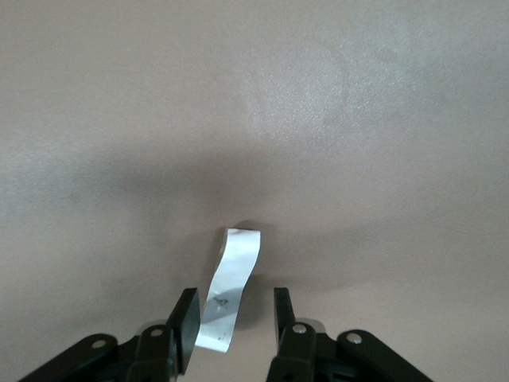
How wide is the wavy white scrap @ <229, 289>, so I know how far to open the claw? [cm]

1.8 centimeters

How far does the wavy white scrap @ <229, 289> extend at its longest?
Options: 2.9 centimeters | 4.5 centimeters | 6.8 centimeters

6.8 centimeters

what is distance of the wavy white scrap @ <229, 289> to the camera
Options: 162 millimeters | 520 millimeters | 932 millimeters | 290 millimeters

162 millimeters

